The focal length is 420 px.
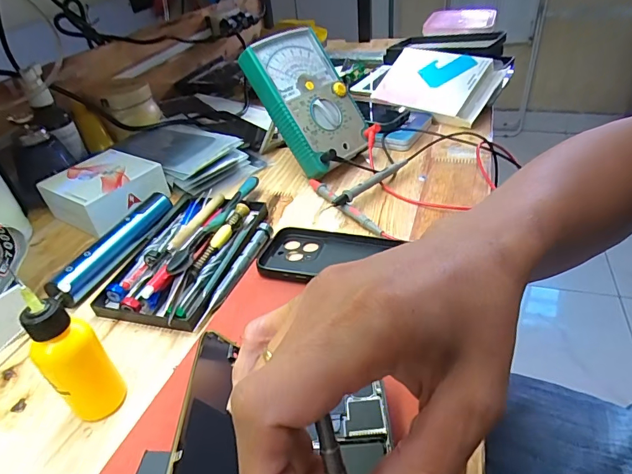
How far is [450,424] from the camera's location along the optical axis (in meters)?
0.137

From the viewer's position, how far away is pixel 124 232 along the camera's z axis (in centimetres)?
42.5

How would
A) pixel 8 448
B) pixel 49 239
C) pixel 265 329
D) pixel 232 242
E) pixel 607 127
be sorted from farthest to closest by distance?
pixel 49 239, pixel 232 242, pixel 607 127, pixel 8 448, pixel 265 329

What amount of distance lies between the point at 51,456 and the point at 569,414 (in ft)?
1.345

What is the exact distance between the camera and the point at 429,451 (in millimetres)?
136

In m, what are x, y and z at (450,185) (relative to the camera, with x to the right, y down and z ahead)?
(0.153, -0.059, 0.481)

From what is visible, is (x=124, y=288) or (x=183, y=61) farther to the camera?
(x=183, y=61)

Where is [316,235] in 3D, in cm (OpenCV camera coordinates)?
(0.0, -0.2, 41.7)

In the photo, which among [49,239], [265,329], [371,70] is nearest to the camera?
[265,329]

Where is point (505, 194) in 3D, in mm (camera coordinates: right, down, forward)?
(109, -25, 241)

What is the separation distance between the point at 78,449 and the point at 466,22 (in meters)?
0.982

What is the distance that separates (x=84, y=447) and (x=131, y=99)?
49.3 centimetres

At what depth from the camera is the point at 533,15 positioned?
2154mm

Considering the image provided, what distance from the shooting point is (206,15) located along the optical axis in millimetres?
878

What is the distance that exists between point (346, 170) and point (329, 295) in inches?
15.37

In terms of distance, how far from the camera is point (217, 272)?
0.382 meters

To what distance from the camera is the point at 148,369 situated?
316 millimetres

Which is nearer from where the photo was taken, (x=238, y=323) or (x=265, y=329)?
(x=265, y=329)

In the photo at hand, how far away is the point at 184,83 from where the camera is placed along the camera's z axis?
0.795m

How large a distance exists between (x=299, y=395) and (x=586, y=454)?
35.4 centimetres

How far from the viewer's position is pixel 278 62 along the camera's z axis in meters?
0.493

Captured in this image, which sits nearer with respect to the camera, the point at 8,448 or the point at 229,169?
the point at 8,448

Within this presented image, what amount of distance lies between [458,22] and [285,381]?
3.173 ft
